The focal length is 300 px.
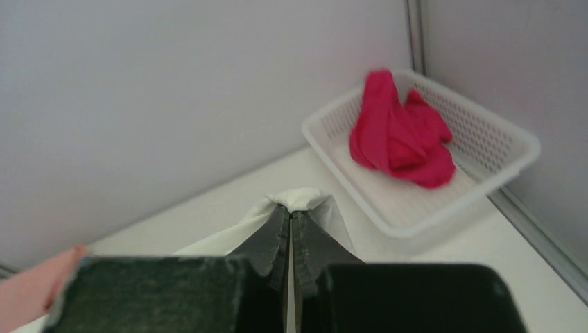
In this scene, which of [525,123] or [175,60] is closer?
[525,123]

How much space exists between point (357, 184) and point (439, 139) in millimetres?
175

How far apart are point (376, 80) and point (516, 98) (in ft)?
0.878

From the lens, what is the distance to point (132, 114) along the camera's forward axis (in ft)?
1.927

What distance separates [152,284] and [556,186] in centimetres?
55.1

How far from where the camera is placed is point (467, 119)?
52.9cm

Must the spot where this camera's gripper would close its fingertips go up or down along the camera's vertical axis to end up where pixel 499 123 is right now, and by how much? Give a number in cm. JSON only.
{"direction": "up", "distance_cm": 9.0}

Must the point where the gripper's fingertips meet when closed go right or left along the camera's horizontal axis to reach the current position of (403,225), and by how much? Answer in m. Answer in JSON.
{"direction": "right", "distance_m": 0.192}

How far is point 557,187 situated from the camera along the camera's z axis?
0.419 m

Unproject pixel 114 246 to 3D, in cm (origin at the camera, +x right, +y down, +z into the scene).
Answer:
(-46.8, 20.1, 77.1)

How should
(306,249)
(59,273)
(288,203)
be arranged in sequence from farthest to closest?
1. (59,273)
2. (288,203)
3. (306,249)

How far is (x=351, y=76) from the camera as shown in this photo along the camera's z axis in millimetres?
644

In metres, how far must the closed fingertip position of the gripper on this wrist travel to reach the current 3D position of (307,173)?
0.540

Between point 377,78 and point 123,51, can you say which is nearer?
point 123,51

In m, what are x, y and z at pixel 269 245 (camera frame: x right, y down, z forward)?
(-0.007, 0.022, 0.086)

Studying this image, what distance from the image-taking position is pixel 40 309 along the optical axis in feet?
2.007

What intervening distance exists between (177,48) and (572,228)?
66.8cm

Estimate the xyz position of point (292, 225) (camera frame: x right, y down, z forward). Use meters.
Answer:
(-0.001, 0.020, 0.106)

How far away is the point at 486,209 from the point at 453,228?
0.063 meters

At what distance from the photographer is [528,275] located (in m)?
0.409

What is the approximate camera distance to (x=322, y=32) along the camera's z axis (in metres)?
0.562

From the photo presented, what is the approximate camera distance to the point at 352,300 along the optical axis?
3.1 cm

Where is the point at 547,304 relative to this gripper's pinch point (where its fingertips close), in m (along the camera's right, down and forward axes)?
(0.326, 0.157, 0.232)

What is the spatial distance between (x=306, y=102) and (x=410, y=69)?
9.63 inches

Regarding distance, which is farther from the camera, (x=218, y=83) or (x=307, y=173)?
(x=307, y=173)

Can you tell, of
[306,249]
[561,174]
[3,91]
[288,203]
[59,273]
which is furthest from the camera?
[59,273]

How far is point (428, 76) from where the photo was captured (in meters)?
0.656
